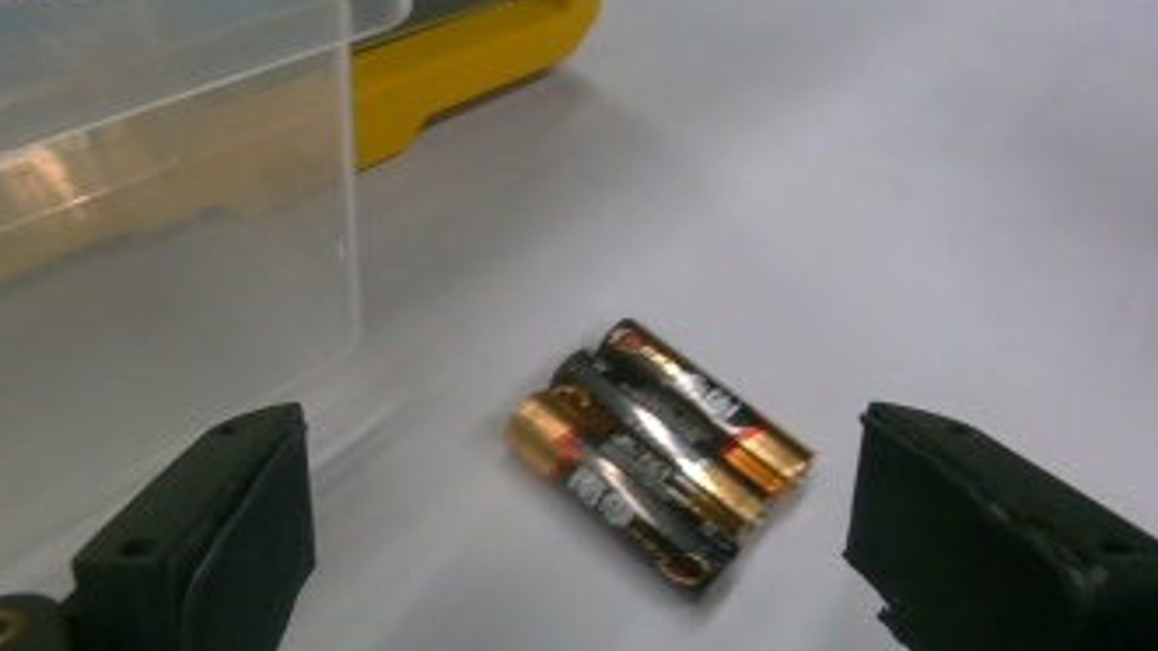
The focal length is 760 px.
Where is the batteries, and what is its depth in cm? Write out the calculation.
Position in the image: (659, 453)
Endpoints: (557, 368), (752, 527)
Size in the image = √((752 - 557)² + (527 - 368)²) = 252 px
Physical size ≈ 5.0 cm
Depth = focal length × physical size / size in the image = 760 × 5.0 / 252 = 15.1 cm
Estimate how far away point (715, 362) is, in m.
0.183
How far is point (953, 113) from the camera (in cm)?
26.6
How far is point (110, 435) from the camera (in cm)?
15.2
